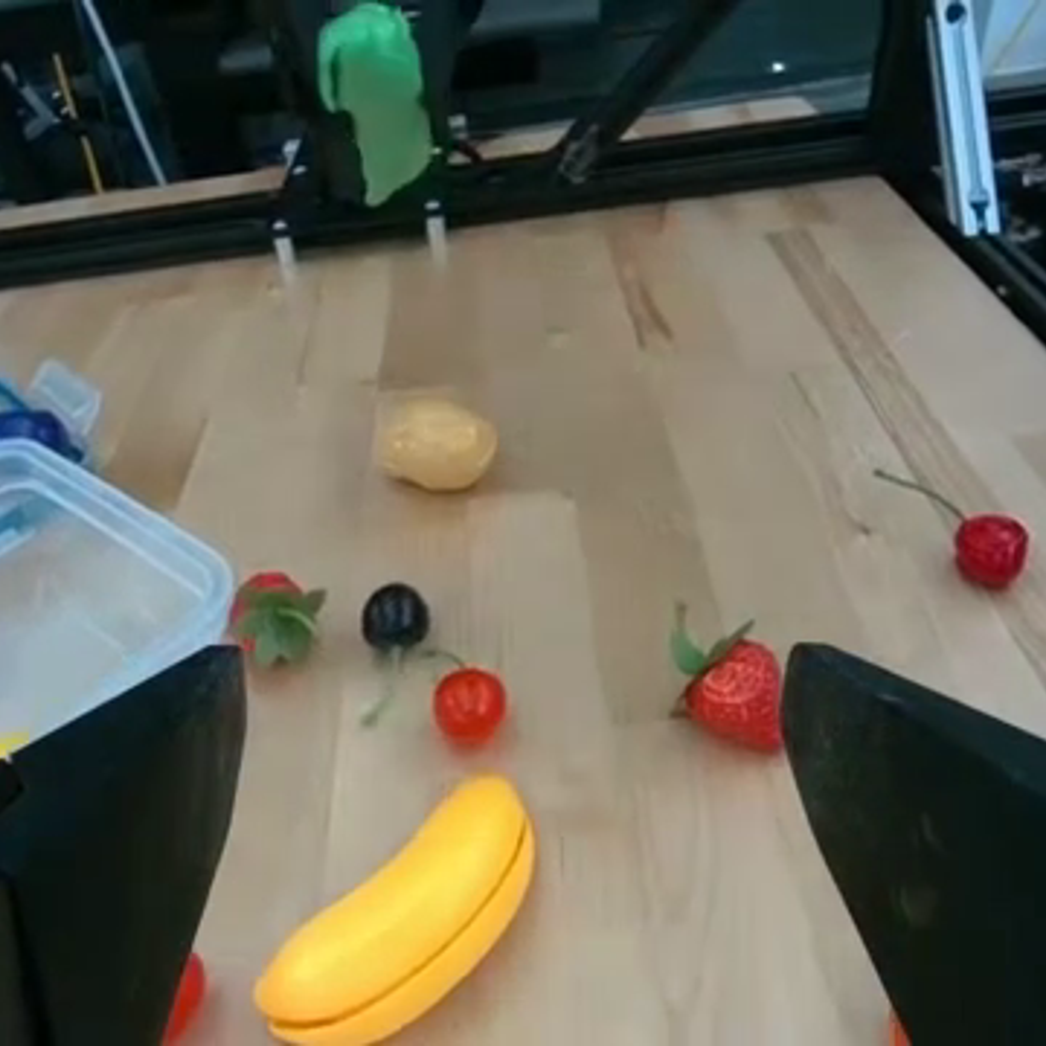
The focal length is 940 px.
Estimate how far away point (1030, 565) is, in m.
0.345
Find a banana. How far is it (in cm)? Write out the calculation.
Pixel: (390, 945)
Endpoints: (366, 880), (457, 982)
Size in the image = sqrt((457 - 366)^2 + (982 - 880)^2) = 137 px
Actual size ≈ 3.5 cm
Depth = focal length * actual size / size in the image = 940 * 3.5 / 137 = 24.0 cm
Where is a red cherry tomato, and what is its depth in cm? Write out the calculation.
Pixel: (469, 695)
Endpoints: (470, 669), (470, 742)
Size in the image = 742 - 669 = 73 px
Actual size ≈ 2.4 cm
Depth = focal length * actual size / size in the image = 940 * 2.4 / 73 = 30.9 cm
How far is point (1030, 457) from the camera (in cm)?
39.0
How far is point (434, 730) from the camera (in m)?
0.326
